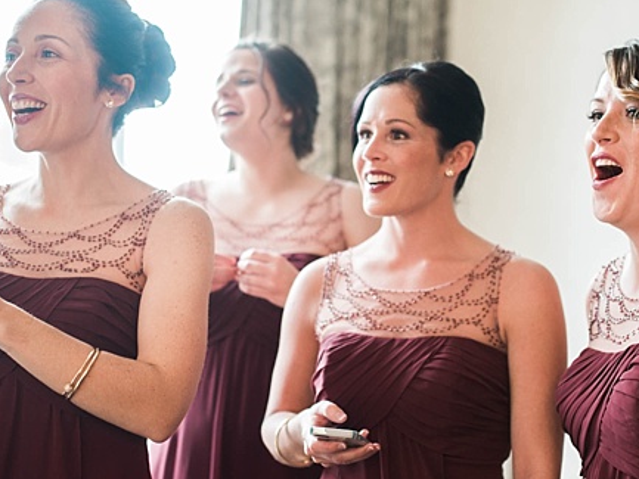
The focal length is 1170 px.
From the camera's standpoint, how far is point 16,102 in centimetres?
209

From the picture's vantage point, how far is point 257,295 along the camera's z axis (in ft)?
9.56

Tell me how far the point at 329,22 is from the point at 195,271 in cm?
392

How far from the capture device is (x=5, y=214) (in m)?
2.18

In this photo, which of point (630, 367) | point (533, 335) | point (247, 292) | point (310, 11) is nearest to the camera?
point (630, 367)

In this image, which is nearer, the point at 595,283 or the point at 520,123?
the point at 595,283

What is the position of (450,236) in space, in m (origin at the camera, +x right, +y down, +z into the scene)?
(0.26, -0.01, 2.34)

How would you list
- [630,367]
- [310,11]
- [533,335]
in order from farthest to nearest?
1. [310,11]
2. [533,335]
3. [630,367]

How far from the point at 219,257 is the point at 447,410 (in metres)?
1.07

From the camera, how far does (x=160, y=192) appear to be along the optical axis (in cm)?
217

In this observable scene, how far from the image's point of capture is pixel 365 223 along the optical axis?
317 centimetres

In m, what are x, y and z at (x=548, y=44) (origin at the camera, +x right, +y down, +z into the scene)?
(1.24, -1.06, 6.28)

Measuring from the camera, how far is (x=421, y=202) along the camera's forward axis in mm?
2319

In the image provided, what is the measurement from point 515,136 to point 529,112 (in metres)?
0.15

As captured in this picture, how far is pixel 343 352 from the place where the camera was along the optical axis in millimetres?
2238

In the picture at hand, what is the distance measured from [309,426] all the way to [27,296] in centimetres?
56

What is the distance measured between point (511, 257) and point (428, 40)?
4327 mm

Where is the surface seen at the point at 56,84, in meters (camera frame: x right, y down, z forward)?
(-0.46, -0.27, 2.07)

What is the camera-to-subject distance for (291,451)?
227 cm

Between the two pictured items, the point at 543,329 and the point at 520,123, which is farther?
the point at 520,123

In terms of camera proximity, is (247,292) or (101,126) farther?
(247,292)

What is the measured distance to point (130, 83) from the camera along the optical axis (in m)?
2.18

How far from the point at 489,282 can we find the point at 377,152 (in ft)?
1.13
